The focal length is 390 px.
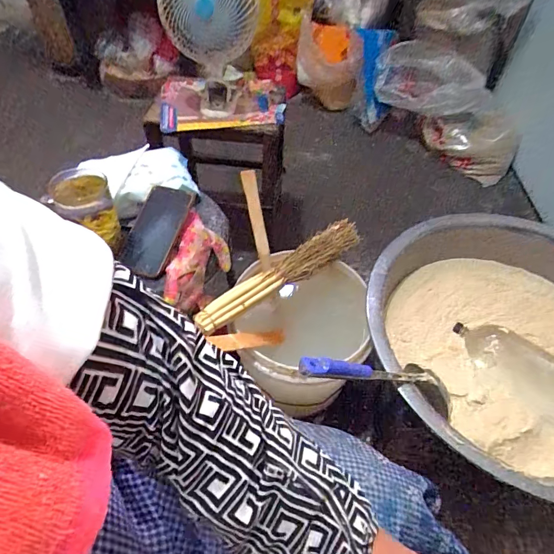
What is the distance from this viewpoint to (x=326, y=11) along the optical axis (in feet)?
5.245

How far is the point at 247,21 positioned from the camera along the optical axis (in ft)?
2.481

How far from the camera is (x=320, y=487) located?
0.807 feet

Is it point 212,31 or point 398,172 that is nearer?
point 212,31

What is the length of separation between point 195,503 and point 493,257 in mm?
824

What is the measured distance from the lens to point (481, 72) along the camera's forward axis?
152.5 cm

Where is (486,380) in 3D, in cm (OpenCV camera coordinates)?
(36.3, 18.0, 68.2)

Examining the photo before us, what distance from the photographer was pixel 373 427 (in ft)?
1.871

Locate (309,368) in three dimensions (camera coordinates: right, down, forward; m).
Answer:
(0.037, 0.103, 0.443)

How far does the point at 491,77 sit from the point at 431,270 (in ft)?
3.511

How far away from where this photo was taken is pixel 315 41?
1.623 metres

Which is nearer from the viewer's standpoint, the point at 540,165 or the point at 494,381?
the point at 494,381

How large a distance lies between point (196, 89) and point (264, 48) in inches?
30.03

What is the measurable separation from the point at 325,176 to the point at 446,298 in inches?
45.15

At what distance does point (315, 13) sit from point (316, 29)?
0.223 meters

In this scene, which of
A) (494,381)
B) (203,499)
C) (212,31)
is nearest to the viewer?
(203,499)

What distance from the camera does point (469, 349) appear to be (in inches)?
28.13

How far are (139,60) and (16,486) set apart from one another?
1931mm

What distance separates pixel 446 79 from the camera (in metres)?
1.536

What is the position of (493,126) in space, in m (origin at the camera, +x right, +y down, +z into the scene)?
(0.822, -0.571, 1.497)

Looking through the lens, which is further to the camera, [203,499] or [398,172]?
[398,172]

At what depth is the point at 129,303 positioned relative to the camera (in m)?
0.219

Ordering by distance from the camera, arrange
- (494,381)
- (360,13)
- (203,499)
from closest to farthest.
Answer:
1. (203,499)
2. (494,381)
3. (360,13)
